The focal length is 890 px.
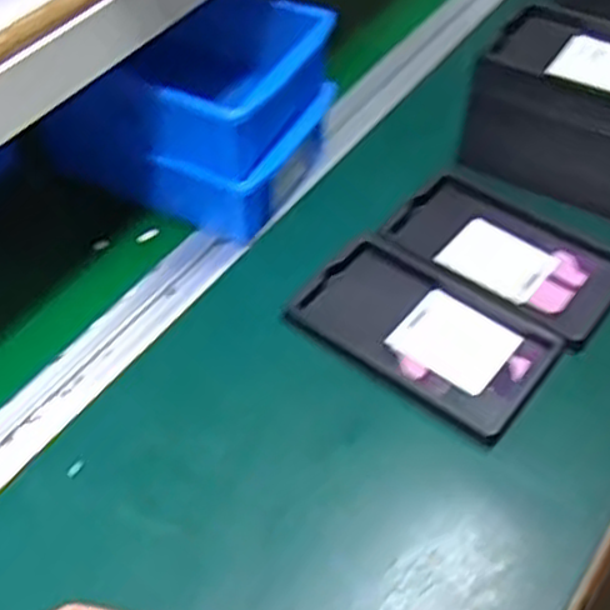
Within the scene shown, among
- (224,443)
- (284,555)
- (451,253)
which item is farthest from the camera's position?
(451,253)

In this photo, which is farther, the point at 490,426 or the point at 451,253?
the point at 451,253

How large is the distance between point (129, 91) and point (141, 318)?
0.152 m

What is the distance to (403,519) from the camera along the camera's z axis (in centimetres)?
50.8

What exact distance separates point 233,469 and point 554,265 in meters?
0.266

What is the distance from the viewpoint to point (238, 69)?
647mm

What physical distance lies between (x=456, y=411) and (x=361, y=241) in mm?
147

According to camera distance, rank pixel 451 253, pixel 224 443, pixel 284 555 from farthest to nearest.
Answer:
pixel 451 253 → pixel 224 443 → pixel 284 555

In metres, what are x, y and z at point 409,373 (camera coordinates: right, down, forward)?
(0.067, 0.043, 0.576)

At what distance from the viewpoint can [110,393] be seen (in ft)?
1.887

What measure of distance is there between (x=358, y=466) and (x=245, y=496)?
0.224 ft

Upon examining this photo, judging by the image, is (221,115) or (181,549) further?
(221,115)

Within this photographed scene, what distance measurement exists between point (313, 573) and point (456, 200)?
30.5 centimetres

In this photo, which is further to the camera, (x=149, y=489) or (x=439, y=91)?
(x=439, y=91)

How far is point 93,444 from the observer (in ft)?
1.779

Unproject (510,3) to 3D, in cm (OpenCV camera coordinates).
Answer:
(15.7, -23.0, 67.6)

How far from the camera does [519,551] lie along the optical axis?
0.492 metres

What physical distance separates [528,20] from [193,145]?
0.284 m

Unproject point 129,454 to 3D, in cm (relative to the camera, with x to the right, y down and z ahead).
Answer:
(-10.6, 9.0, 53.7)

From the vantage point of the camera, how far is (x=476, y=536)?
0.502 metres

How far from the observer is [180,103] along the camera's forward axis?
0.561 metres

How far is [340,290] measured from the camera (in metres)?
0.604

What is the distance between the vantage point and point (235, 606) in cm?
47.7
